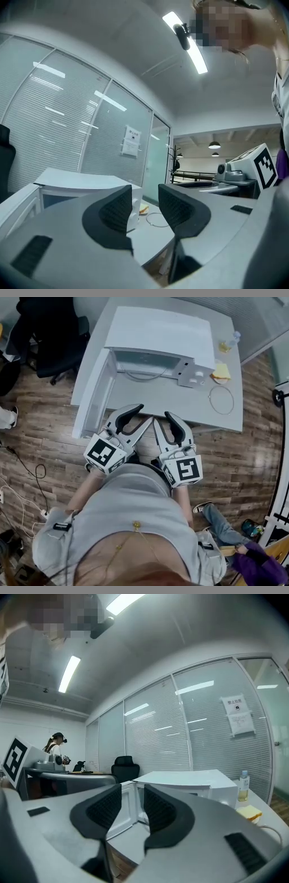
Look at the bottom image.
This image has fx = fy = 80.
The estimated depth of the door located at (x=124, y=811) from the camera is 31.5 centimetres.
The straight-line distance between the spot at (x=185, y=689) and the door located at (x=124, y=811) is 145.5 centimetres.
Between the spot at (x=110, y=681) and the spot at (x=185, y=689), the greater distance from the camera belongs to the spot at (x=110, y=681).
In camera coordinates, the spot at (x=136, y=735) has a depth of 146.3 centimetres.
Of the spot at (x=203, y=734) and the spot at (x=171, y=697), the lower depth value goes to the spot at (x=203, y=734).
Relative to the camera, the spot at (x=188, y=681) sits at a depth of 105.2 centimetres.
